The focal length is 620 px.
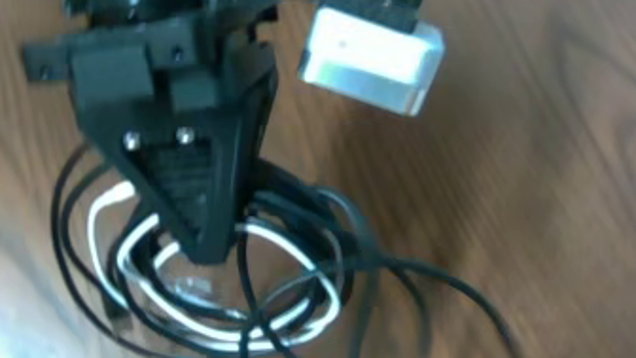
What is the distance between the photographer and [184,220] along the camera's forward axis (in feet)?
0.795

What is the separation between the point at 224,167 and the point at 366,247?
0.273ft

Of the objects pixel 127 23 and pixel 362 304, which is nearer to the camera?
pixel 127 23

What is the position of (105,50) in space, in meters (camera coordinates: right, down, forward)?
(-0.063, -0.038, 0.179)

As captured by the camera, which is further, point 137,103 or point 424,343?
point 424,343

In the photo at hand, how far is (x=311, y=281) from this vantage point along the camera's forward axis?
26.3 centimetres

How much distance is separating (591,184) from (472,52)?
13.6 cm

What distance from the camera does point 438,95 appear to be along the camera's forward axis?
0.485 m

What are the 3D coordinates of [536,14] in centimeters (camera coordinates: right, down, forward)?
(17.7, -13.4, 53.0)

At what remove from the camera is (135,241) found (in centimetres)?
25.7

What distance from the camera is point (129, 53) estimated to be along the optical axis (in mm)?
178

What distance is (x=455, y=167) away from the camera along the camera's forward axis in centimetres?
46.1

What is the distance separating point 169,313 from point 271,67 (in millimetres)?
132

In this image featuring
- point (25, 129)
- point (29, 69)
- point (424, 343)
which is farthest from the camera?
point (25, 129)

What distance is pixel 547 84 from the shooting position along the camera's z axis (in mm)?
502

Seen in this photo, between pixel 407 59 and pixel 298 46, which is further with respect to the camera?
pixel 298 46

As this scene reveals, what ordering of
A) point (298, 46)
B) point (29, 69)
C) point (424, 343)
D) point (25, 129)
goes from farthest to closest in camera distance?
point (298, 46), point (25, 129), point (424, 343), point (29, 69)

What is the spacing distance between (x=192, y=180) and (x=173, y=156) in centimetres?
1.2

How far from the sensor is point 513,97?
493 mm

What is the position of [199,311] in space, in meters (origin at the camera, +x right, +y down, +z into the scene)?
(-0.055, 0.062, 0.279)

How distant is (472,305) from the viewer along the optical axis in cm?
41.8

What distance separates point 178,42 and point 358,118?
0.980 feet

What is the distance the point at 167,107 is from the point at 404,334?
0.846 ft
